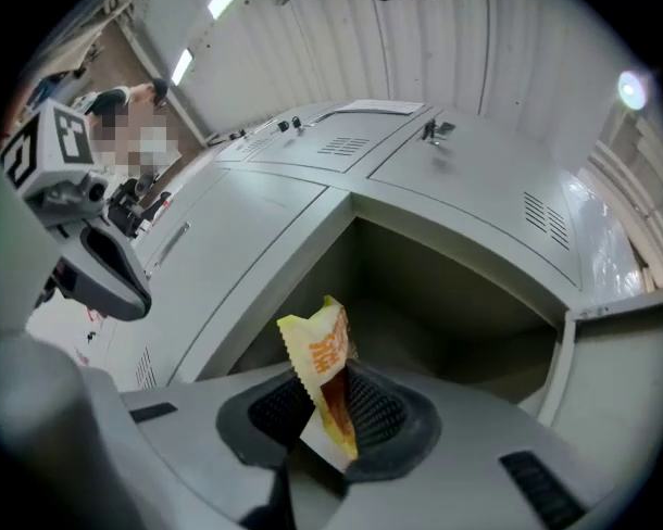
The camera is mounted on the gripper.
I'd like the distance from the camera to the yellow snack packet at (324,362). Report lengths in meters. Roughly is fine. 0.09 m
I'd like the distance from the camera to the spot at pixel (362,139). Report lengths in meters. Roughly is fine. 0.23 m
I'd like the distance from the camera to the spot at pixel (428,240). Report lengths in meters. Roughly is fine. 0.14 m
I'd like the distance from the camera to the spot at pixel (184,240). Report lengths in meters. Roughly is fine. 0.22 m
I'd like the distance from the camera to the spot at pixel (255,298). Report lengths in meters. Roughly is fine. 0.13 m
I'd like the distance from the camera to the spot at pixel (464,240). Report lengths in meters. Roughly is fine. 0.11 m
